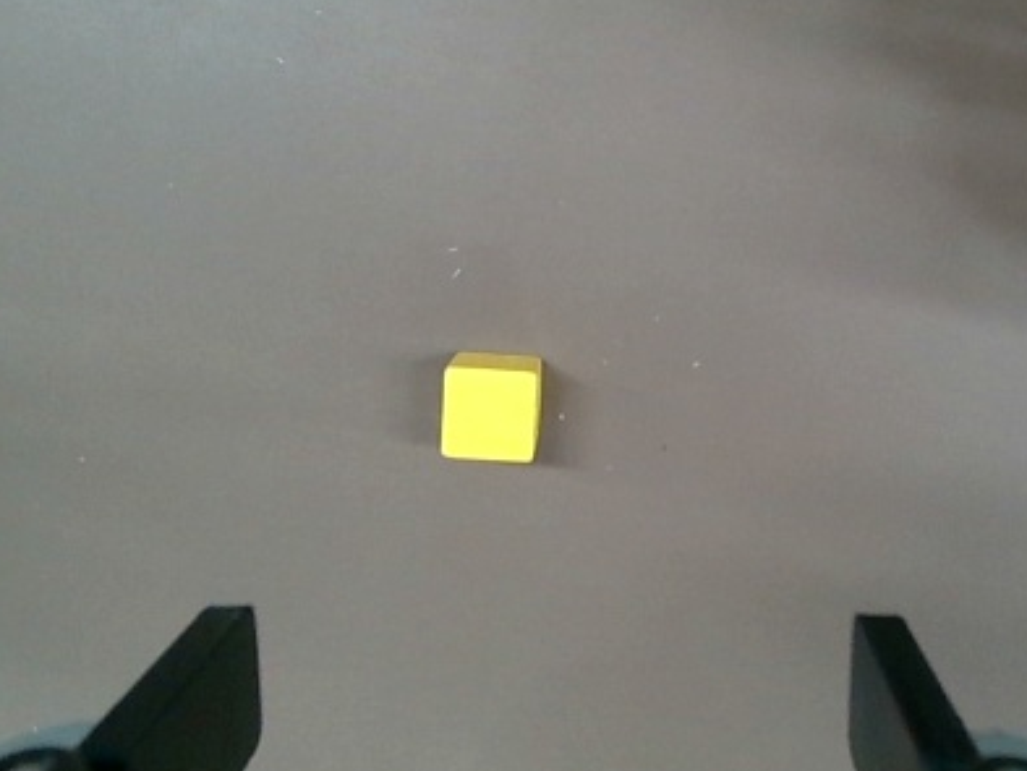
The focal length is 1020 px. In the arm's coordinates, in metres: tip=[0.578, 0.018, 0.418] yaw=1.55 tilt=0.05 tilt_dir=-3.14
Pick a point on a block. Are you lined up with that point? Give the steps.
Block: at (489, 409)
Going straight down, the gripper lands at: (606, 329)
Offset right in the picture: about -0.062 m
Offset up in the picture: about -0.036 m
Picture right, in the arm's axes = (cos(yaw), sin(yaw)) = (cos(1.55), sin(1.55)) = (0.021, 1.000)
Picture up, in the arm's axes = (-sin(yaw), cos(yaw)) = (-1.000, 0.021)
Move = offset right * picture right + offset up * picture up = -0.062 * (0.021, 1.000) + (-0.036) * (-1.000, 0.021) = (0.035, -0.063) m
Goal = tip + move = (0.578, 0.018) + (0.035, -0.063) = (0.613, -0.045) m
Distance to move = sqrt(0.035^2 + (-0.063)^2) = 0.072 m
Lined up (within 0.02 m)? 0.072 >= 0.02, so no
